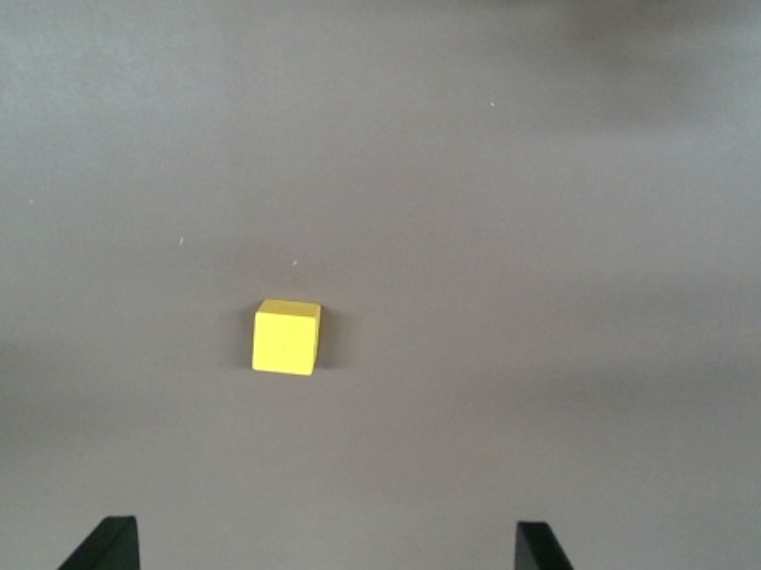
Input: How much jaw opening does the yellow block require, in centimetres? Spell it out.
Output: six centimetres
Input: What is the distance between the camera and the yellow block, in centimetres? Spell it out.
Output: fifty-two centimetres
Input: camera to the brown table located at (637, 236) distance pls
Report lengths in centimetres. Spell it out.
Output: fifty-five centimetres
